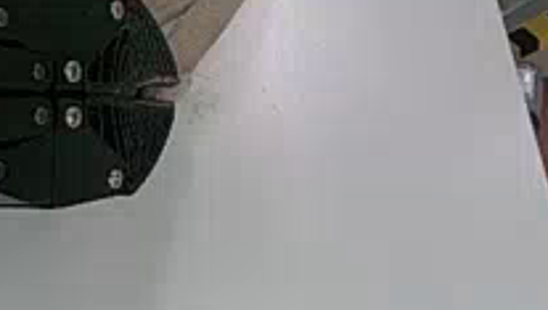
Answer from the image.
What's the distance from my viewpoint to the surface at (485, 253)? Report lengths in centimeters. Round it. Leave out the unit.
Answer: 35
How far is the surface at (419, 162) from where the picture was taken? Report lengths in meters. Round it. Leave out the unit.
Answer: 0.34
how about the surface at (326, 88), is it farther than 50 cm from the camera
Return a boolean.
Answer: false
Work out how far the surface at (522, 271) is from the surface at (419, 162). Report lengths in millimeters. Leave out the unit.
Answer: 108
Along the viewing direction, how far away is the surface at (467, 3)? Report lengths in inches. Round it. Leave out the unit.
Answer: 17
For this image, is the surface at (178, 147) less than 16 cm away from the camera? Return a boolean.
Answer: false
